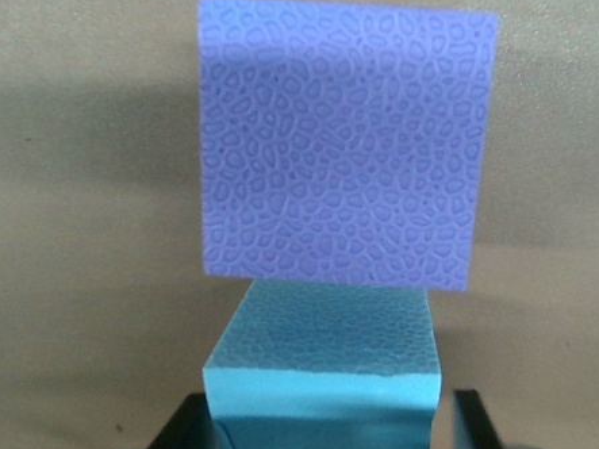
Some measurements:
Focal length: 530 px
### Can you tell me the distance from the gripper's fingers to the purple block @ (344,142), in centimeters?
9.8 cm

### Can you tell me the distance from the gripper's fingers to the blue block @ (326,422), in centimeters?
4.8 cm

